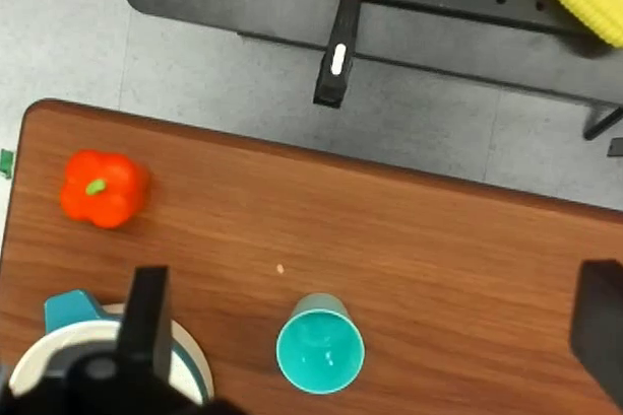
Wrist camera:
A gripper closing on the blue cup near <320, 344> needs an opening of about 49 mm.
The camera is separated from the blue cup near <320, 344> by 434 mm.
